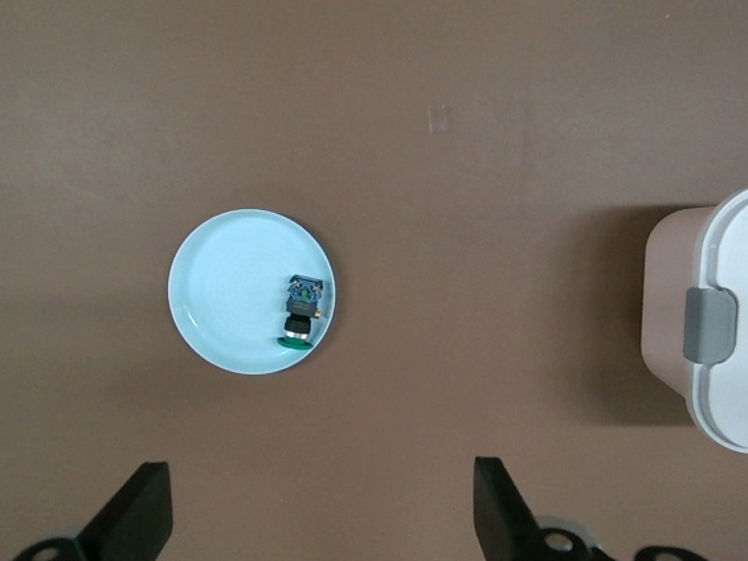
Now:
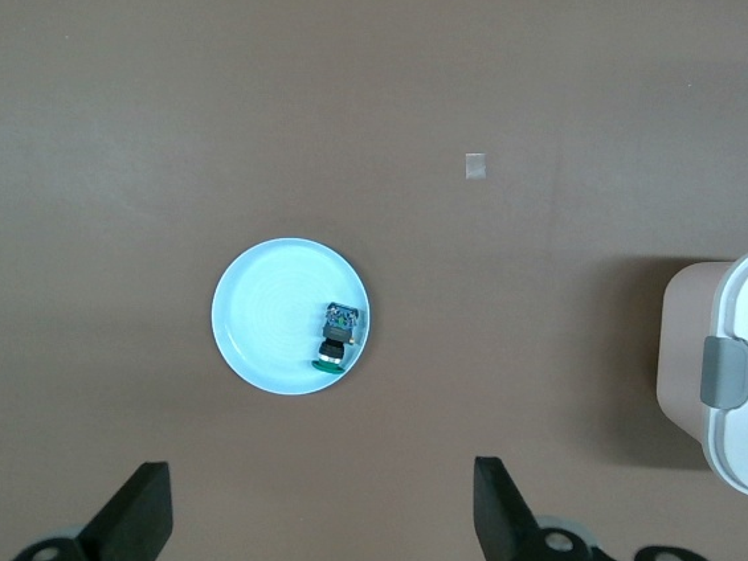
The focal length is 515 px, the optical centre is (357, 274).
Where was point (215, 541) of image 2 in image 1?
[193, 527]
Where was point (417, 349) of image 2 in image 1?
[388, 319]
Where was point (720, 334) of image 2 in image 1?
[703, 284]
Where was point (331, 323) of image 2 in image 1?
[294, 297]
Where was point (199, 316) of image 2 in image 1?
[156, 298]
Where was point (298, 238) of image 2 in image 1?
[254, 209]
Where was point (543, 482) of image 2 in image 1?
[527, 447]
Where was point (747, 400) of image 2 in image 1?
[732, 353]
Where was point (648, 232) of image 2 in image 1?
[627, 180]
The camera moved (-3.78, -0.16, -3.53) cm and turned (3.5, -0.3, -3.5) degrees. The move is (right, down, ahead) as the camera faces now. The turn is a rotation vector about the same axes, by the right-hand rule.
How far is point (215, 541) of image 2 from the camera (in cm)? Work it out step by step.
Same point in image 1: (193, 527)
Lens distortion: small
With the camera's turn undone = (193, 527) rotated by (-3.5, 0.3, 3.5) degrees = (174, 556)
Shift in x = 174 - 215 = -41 px
Pixels from centre = 174 - 357 = -183 px
Depth = (focal length * move right - pixels from centre * move ahead) / shift = (515 * (-3.78) - (-183) * (-3.53)) / (-41) = (-1946.7 - 645.99) / (-41) = -2592.69 / (-41) = 63.2 cm
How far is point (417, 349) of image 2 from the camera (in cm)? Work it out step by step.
Same point in image 1: (388, 319)
Lens distortion: small
With the camera's turn undone = (388, 319) rotated by (-3.5, 0.3, 3.5) degrees = (387, 353)
Shift in x = 387 - 417 = -30 px
Pixels from centre = 387 - 357 = 30 px
Depth = (focal length * move right - pixels from centre * move ahead) / shift = (515 * (-3.78) - 30 * (-3.53)) / (-30) = (-1946.7 - (-105.9)) / (-30) = -1840.8 / (-30) = 61.4 cm
